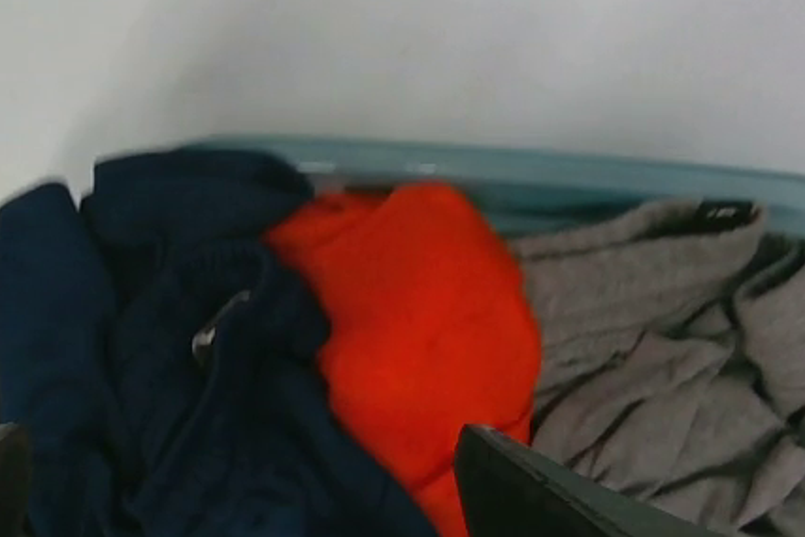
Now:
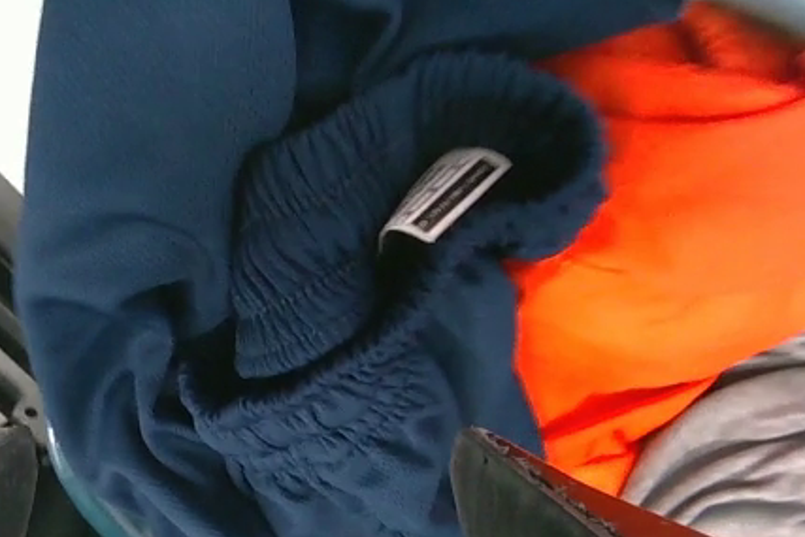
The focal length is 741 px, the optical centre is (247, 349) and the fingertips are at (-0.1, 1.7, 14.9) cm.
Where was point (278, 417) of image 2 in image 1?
[176, 486]
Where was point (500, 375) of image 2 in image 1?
[334, 438]
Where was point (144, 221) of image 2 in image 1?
[61, 384]
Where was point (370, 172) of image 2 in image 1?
[169, 319]
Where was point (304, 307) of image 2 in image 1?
[163, 407]
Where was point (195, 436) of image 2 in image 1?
out of view
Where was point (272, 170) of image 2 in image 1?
[118, 335]
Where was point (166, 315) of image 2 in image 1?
[100, 453]
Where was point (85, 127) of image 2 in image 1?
[17, 341]
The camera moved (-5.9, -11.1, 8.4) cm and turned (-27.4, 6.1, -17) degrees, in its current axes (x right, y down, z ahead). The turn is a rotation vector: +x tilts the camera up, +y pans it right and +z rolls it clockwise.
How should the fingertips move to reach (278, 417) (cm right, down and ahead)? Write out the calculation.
Same point in image 1: (176, 486)
Lens distortion: small
Corrected for the turn = (176, 486) rotated by (27.4, -6.1, 17) degrees = (107, 86)
Shift in y = 86 - 417 = -331 px
Pixels from centre = 86 - 349 = -263 px
Depth = (focal length · move down - pixels from centre · move ahead) / shift = (741 · (-11.1) - (-263) · 8.4) / (-331) = (-8225.1 - (-2209.2)) / (-331) = -6015.9 / (-331) = 18.2 cm
Right of the camera = (x - centre x) · depth / focal length = (278 - 247) · 18.2 / 741 = 0.8 cm
Down from the camera = (y - centre y) · depth / focal length = (417 - 349) · 18.2 / 741 = 1.7 cm
Offset = (right, down, depth) - fingertips = (0.8, 1.7, 18.2) - (-0.1, 1.7, 14.9) = (0.9, 0.0, 3.3) cm
Between the fingers? no
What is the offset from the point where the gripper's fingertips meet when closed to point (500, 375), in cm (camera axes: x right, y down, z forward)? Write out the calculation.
Same point in image 1: (334, 438)
Lens distortion: small
Corrected for the turn = (334, 438) rotated by (27.4, -6.1, 17) degrees = (281, 88)
Shift in y = 88 - 375 = -287 px
Pixels from centre = 88 - 349 = -261 px
Depth = (focal length · move down - pixels from centre · move ahead) / shift = (741 · (-11.1) - (-261) · 8.4) / (-287) = (-8225.1 - (-2192.4)) / (-287) = -6032.7 / (-287) = 21.0 cm
Right of the camera = (x - centre x) · depth / focal length = (500 - 247) · 21.0 / 741 = 7.2 cm
Down from the camera = (y - centre y) · depth / focal length = (375 - 349) · 21.0 / 741 = 0.7 cm
Offset = (right, down, depth) - fingertips = (7.2, 0.7, 21.0) - (-0.1, 1.7, 14.9) = (7.3, -1.0, 6.1) cm
Between the fingers? no
